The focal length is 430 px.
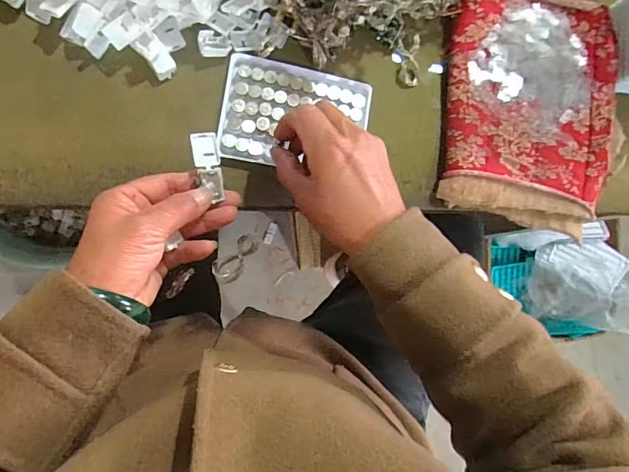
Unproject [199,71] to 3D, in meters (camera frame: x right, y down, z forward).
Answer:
(-0.100, -0.141, 0.374)

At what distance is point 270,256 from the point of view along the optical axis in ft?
3.505

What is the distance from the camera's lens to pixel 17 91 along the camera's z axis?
0.335 metres

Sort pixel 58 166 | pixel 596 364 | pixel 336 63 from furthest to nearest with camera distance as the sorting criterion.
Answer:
pixel 596 364 → pixel 336 63 → pixel 58 166

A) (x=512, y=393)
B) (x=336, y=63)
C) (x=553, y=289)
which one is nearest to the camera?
(x=512, y=393)

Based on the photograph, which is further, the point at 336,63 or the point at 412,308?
the point at 336,63

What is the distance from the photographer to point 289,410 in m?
0.231

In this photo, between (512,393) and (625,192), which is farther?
(625,192)

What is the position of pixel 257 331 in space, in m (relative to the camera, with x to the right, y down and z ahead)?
(-0.058, 0.096, 0.432)

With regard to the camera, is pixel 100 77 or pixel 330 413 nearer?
pixel 330 413

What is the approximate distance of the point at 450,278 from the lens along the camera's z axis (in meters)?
0.290

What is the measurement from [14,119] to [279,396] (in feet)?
0.984

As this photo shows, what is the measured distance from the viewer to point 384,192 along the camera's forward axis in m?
0.309

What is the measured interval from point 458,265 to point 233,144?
8.11 inches

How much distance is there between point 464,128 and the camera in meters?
0.411

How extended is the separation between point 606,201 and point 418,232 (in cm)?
31.2

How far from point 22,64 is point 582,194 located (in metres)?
0.502

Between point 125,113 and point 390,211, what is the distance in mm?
233

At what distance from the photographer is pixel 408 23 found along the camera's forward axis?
0.427 m

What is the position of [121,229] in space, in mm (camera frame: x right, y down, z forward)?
(-126, -4, 276)

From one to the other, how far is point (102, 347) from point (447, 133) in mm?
341

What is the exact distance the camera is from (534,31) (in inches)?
17.09

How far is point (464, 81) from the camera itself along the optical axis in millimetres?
415
